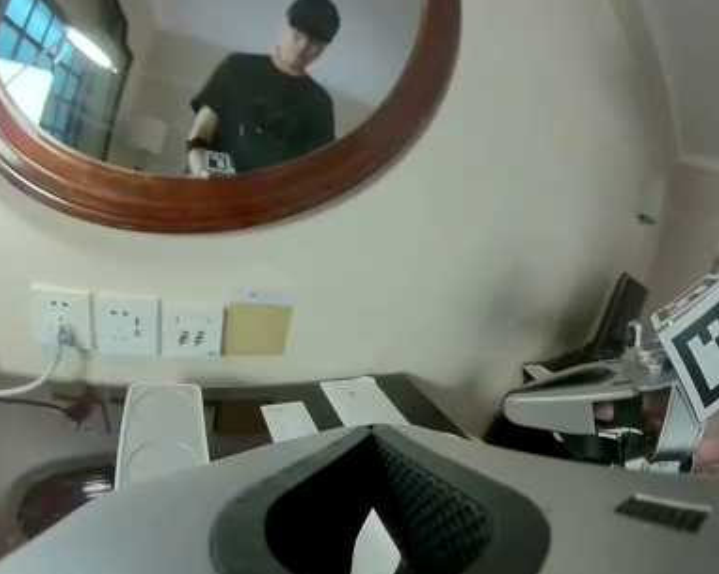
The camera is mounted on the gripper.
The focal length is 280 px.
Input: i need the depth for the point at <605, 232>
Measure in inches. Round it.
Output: 42
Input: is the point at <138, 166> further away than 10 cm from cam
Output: Yes
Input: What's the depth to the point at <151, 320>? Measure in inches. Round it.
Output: 14
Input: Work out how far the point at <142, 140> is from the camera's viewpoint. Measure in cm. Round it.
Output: 27
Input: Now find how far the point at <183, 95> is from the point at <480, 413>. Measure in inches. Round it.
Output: 47
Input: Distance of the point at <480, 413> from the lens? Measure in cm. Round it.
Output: 96
